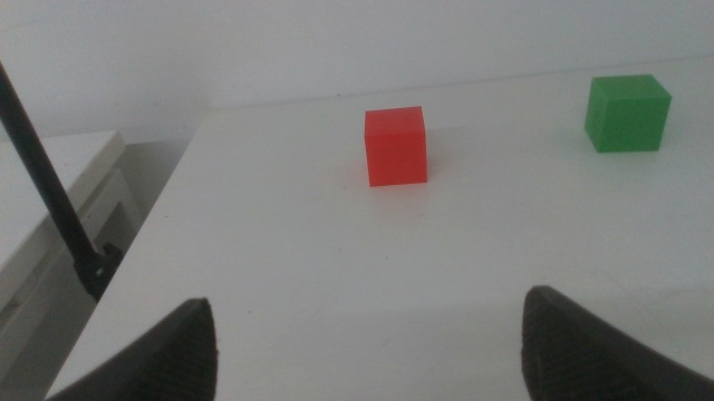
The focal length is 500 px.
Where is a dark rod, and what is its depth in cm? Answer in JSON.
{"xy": [50, 191], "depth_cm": 42.5}
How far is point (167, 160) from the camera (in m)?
0.663
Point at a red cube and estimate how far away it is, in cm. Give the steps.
Pixel: (397, 145)
Edge pixels: (392, 109), (399, 183)
Span in the image = √((399 − 392)² + (183 − 109)²) = 74 px
Real span ≈ 6.9 cm
Distance = focal length × real span / span in the image = 500 × 6.9 / 74 = 46.6 cm
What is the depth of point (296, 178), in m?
0.478
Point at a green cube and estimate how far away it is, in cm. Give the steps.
Pixel: (628, 114)
Edge pixels: (627, 76), (629, 152)
Span in the image = √((629 − 627)² + (152 − 76)²) = 76 px
Real span ≈ 6.9 cm
Distance = focal length × real span / span in the image = 500 × 6.9 / 76 = 45.4 cm
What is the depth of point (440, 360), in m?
0.286
